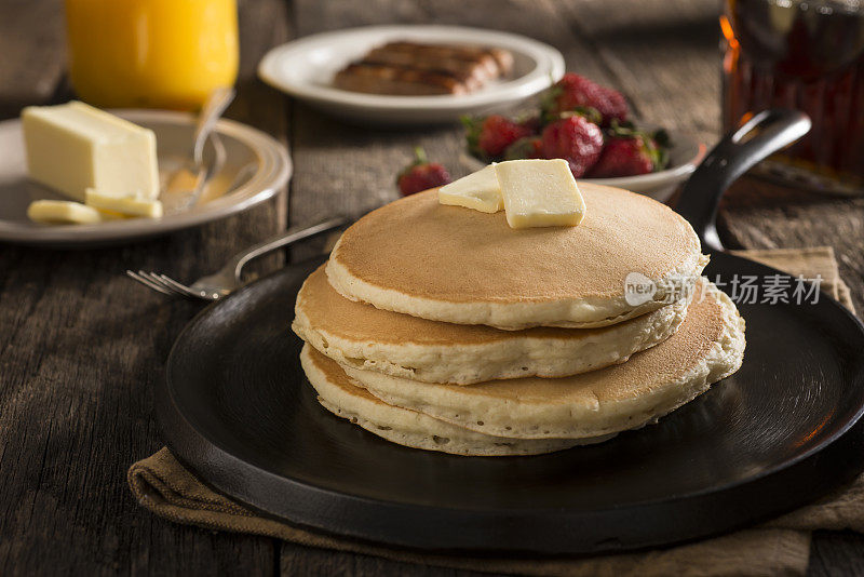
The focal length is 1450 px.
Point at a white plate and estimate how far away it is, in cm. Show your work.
Pixel: (353, 43)
Endpoints: (258, 74), (563, 74)
Apparent span = 563 - 258 = 305 px
True span ≈ 16.9 cm
Distance from the camera = focal length · true span / apparent span = 1450 · 16.9 / 305 = 80.3 cm
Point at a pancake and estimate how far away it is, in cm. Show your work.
Pixel: (588, 391)
Endpoints: (361, 385), (743, 352)
Apparent span = √((743 - 361)² + (385 - 352)²) = 383 px
True span ≈ 12.0 cm
Distance from the camera = focal length · true span / apparent span = 1450 · 12.0 / 383 = 45.4 cm
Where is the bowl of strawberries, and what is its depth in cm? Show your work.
Pixel: (589, 139)
Endpoints: (466, 118), (701, 159)
Apparent span = √((701 - 466)² + (159 - 118)²) = 239 px
True span ≈ 10.6 cm
Distance from the camera = focal length · true span / apparent span = 1450 · 10.6 / 239 = 64.3 cm
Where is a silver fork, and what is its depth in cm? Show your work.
Pixel: (232, 267)
Endpoints: (152, 289), (347, 222)
Apparent span = √((347 - 152)² + (289 - 222)²) = 206 px
True span ≈ 8.2 cm
Distance from the camera = focal length · true span / apparent span = 1450 · 8.2 / 206 = 57.7 cm
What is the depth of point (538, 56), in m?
0.82
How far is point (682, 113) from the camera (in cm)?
80.4
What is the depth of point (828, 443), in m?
0.44
